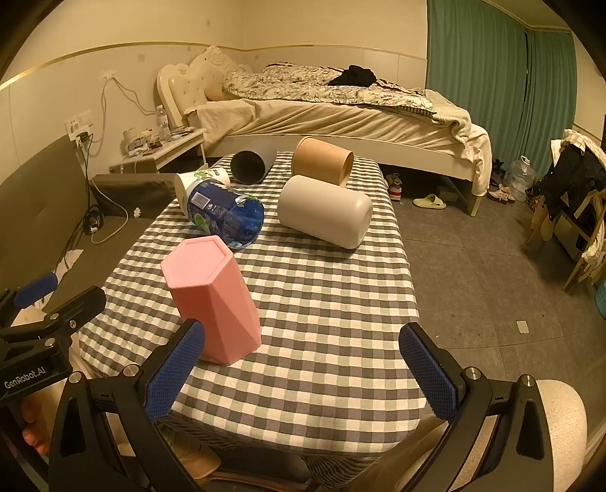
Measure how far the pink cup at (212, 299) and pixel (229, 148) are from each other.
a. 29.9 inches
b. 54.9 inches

b.

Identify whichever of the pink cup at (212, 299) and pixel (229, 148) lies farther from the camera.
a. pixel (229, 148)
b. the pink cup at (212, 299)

a.

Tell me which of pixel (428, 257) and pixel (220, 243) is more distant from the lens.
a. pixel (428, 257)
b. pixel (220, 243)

a.

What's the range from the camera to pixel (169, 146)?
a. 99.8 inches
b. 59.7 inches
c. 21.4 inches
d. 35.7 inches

d.

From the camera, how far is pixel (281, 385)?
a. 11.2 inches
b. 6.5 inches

b.

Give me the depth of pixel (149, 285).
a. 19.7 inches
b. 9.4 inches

b.

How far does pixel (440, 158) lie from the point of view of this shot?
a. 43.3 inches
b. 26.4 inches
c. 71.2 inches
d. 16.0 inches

a.

